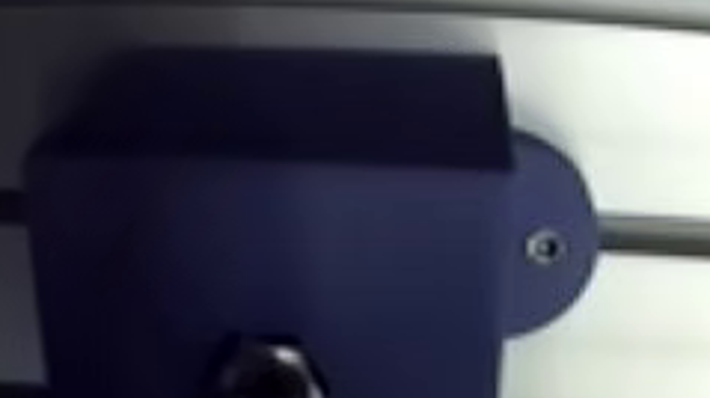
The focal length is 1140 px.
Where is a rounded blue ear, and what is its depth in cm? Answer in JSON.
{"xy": [571, 188], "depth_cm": 22.8}
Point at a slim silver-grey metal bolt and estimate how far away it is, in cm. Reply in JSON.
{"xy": [274, 378], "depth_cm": 17.3}
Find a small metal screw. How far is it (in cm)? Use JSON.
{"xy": [545, 248], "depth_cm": 23.6}
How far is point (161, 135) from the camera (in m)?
0.170
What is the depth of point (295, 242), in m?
0.167
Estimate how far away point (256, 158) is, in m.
0.164
